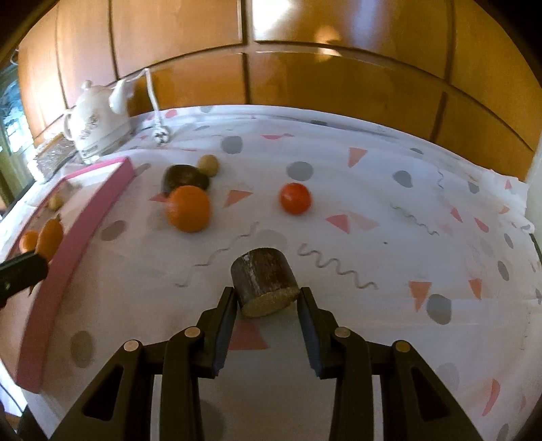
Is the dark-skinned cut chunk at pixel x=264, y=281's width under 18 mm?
No

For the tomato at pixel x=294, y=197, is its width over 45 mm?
No

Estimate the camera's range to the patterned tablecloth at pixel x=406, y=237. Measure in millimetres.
Close to 169 mm.

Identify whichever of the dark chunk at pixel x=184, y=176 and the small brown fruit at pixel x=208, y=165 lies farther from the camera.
The small brown fruit sits farther back.

